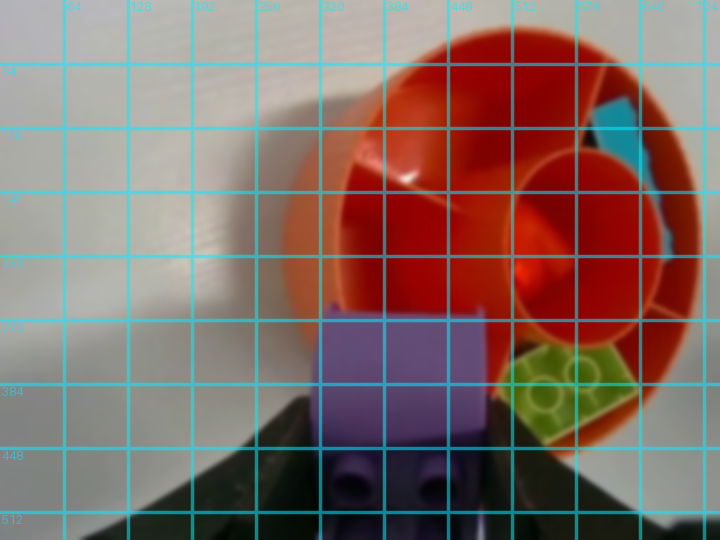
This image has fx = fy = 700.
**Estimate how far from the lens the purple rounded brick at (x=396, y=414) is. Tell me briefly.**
It's about 0.130 metres away.

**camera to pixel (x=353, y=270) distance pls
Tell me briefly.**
Roughly 0.285 metres from the viewpoint.

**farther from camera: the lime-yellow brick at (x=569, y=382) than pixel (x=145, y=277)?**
No

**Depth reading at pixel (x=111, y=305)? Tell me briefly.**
Roughly 0.278 metres.

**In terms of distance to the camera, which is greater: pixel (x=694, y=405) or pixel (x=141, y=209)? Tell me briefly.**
pixel (x=694, y=405)

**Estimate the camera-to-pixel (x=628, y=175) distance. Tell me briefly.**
The depth is 0.219 metres.

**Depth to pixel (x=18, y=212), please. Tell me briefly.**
About 0.268 metres.

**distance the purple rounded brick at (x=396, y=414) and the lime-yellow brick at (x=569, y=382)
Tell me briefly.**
0.132 metres or so.

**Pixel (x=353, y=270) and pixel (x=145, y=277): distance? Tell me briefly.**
The distance is about 0.081 metres.

